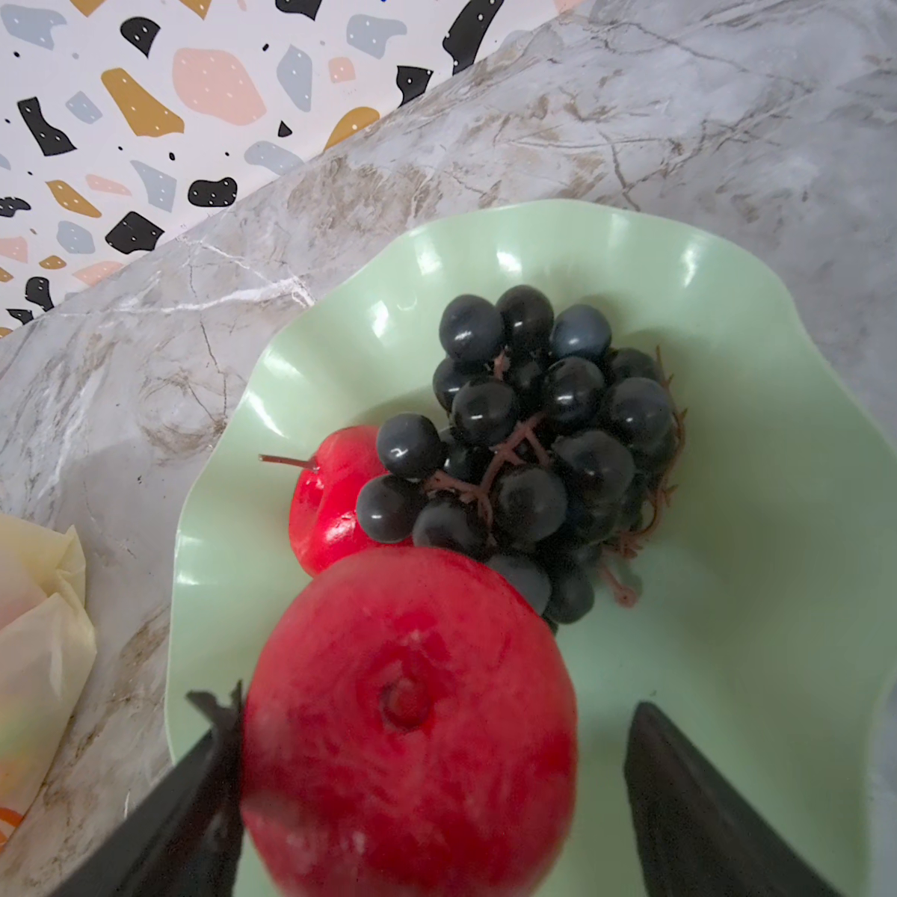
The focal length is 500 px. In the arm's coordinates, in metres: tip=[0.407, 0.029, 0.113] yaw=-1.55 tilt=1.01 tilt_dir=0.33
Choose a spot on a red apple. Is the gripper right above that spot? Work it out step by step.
Red apple: at (396, 622)
Spot straight below the gripper: (444, 732)
Error right in the image ≈ 0.004 m
Error up in the image ≈ 0.015 m
Image right, in the arm's axes = (cos(yaw), sin(yaw)) = (cos(-1.55), sin(-1.55)) = (0.021, -1.000)
Image up, in the arm's axes = (-sin(yaw), cos(yaw)) = (1.000, 0.021)
Move = error right × image right + error up × image up = 0.004 × (0.021, -1.000) + 0.015 × (1.000, 0.021) = (0.015, -0.004) m
Target = tip + move = (0.407, 0.029) + (0.015, -0.004) = (0.422, 0.025) m
Length of the move = √(0.015² + (-0.004)²) = 0.016 m
Lined up (within 0.02 m)? 0.016 < 0.02, so yes
